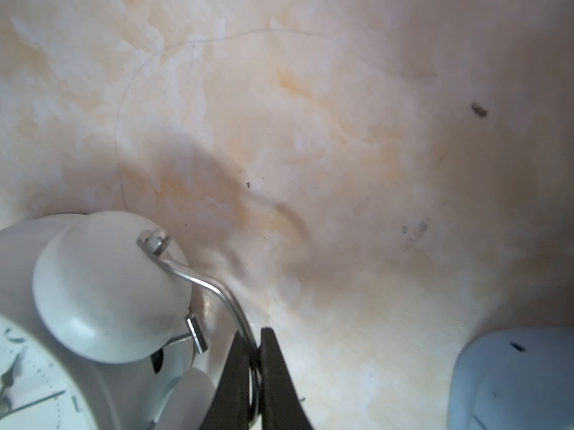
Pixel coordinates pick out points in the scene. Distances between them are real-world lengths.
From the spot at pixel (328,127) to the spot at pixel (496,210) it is 88 mm.
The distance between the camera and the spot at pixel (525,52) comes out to 117 mm.
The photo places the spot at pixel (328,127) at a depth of 112 mm.
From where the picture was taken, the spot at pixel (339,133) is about 113 mm away.
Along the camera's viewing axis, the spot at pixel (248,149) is 109 mm out.
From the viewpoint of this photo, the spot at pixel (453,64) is 114 mm away.
